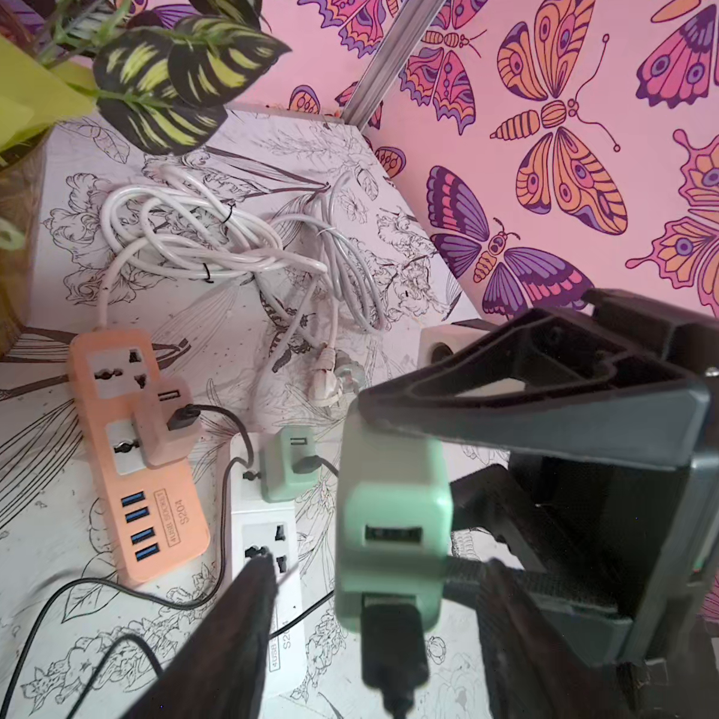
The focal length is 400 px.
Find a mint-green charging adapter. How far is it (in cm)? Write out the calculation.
Position in the image: (396, 505)
Endpoints: (337, 516), (452, 519)
Apparent size = √((452 − 337)² + (519 − 516)²) = 115 px
Physical size ≈ 2.4 cm
Depth = focal length × physical size / apparent size = 400 × 2.4 / 115 = 8.3 cm
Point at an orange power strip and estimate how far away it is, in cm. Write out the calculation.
Position in the image: (156, 520)
Endpoints: (104, 331), (168, 570)
Apparent size = √((168 − 104)² + (570 − 331)²) = 247 px
Physical size ≈ 15.8 cm
Depth = focal length × physical size / apparent size = 400 × 15.8 / 247 = 25.6 cm
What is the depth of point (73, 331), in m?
0.30
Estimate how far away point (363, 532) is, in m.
0.09
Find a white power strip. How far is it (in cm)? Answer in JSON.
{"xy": [260, 525], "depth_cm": 28.8}
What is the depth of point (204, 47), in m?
0.18
